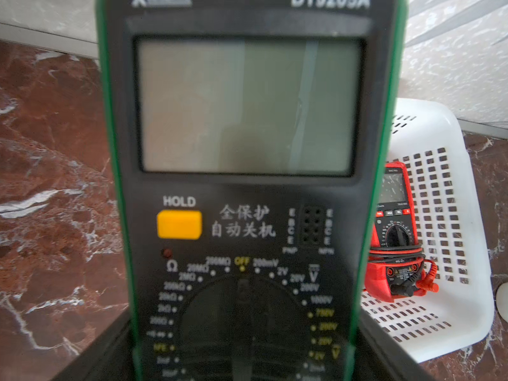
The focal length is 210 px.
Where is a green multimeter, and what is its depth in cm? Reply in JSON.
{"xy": [251, 90], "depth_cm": 6.3}
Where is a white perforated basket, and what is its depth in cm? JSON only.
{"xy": [436, 323], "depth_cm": 24.3}
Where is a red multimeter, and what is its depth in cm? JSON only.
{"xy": [395, 275], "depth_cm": 27.4}
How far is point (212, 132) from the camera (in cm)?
6.5
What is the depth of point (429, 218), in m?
0.284
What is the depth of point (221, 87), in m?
0.063
